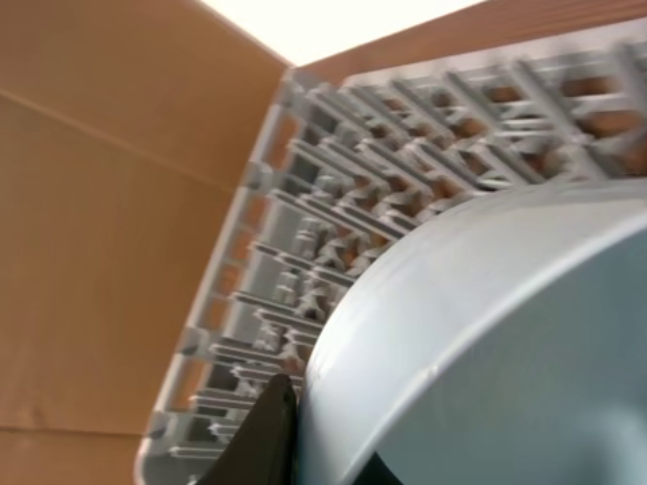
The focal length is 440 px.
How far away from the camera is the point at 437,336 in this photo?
0.218 feet

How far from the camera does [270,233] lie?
0.484 metres

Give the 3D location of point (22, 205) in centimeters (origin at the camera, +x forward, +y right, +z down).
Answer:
(48.7, -35.0, -4.3)

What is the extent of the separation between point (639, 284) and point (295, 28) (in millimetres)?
575

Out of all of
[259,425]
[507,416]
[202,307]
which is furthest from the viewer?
[202,307]

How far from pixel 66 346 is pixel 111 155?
0.816 ft

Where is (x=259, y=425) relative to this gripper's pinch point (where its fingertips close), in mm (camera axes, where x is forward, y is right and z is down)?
(-26, -5, -5)

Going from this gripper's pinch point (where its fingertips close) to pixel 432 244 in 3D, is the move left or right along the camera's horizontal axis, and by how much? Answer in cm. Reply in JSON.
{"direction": "right", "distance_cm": 2.8}

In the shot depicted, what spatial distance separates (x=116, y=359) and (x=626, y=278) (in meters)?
0.604

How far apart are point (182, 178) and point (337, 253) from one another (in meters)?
0.277

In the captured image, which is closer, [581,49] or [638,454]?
[638,454]

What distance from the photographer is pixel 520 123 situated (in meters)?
0.331

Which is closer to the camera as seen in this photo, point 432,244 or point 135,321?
point 432,244

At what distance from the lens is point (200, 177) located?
61.2 cm

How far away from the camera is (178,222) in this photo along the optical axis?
602 millimetres

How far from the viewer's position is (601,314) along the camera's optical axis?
4.33 inches

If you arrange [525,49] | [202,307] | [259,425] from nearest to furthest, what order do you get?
[259,425]
[525,49]
[202,307]

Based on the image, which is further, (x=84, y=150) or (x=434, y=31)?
(x=84, y=150)

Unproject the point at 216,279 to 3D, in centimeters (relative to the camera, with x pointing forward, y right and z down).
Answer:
(46.1, -11.5, 3.9)

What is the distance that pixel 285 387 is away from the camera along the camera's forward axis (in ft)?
0.280

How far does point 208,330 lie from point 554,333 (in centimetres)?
40.0

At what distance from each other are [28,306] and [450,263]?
571 mm

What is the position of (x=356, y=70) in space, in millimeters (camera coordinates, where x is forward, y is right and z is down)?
(557, 41, -218)

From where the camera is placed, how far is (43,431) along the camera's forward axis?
1.747 feet

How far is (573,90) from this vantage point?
31.4cm

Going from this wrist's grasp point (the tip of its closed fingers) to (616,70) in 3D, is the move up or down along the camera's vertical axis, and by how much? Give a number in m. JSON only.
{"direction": "up", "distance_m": 0.122}

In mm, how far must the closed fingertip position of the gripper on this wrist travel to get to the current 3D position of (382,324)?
29
